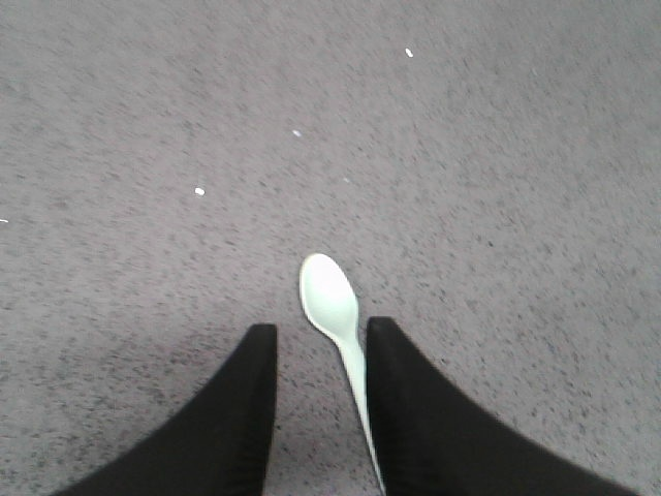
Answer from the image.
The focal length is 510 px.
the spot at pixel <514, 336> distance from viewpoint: 33.8 centimeters.
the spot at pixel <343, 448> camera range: 28.8 centimeters.
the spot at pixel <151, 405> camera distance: 28.2 centimeters.
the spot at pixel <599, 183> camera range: 41.3 centimeters.
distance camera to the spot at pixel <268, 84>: 40.5 centimeters.
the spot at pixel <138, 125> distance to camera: 36.7 centimeters.
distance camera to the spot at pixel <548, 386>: 32.5 centimeters.
